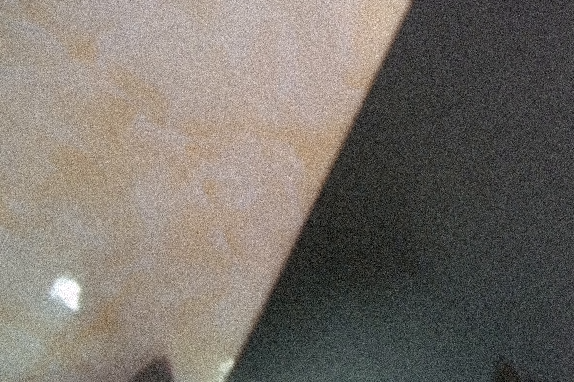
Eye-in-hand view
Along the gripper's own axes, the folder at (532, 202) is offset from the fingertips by 8.5 cm to the right, 2.3 cm up and 5.6 cm forward.
